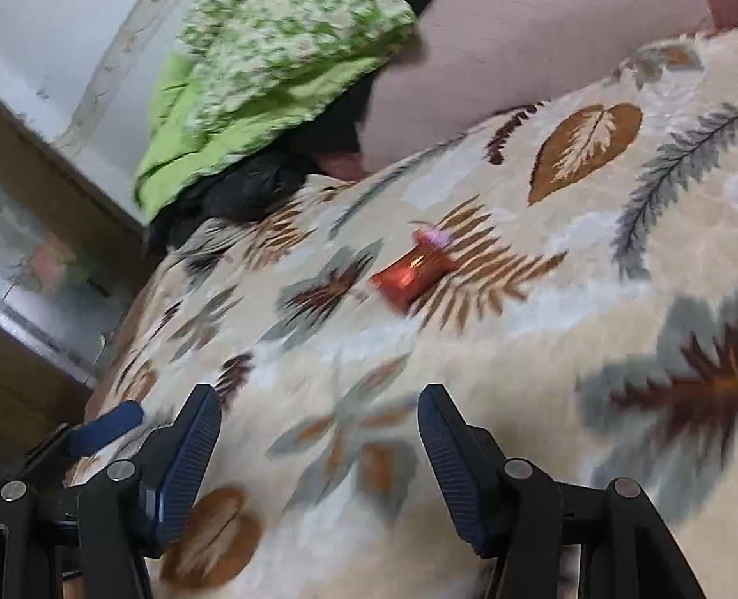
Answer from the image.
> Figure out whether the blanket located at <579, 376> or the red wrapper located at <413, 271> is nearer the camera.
the blanket
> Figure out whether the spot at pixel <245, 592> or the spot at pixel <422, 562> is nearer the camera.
the spot at pixel <422, 562>
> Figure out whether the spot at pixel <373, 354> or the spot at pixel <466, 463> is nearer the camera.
the spot at pixel <466, 463>
